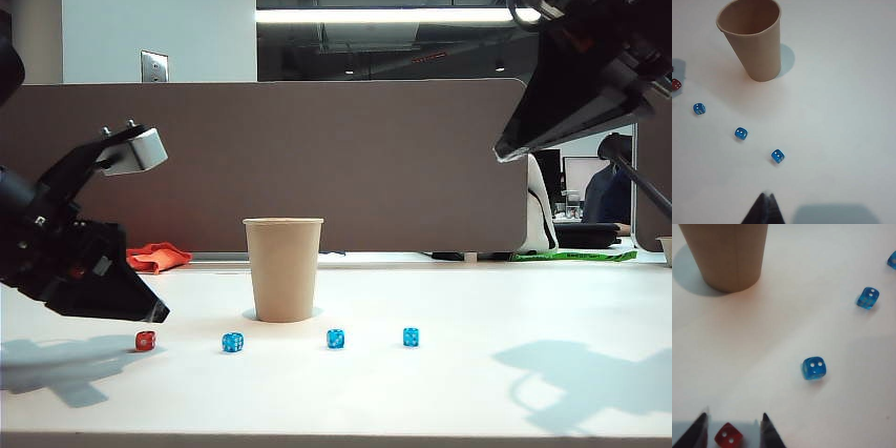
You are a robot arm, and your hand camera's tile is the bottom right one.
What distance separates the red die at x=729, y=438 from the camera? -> Along the camera's viewing axis, the red die at x=729, y=438 is 11.1 cm out.
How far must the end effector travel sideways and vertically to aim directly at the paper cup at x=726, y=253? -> For a straight-on approach to the paper cup at x=726, y=253, shift the end effector 0.9 cm to the left and 6.0 cm up.
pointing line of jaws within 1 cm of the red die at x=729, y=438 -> no
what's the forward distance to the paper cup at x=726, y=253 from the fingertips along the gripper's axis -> In the pointing direction, the distance still to close between the jaws and the paper cup at x=726, y=253 is 7.8 cm.
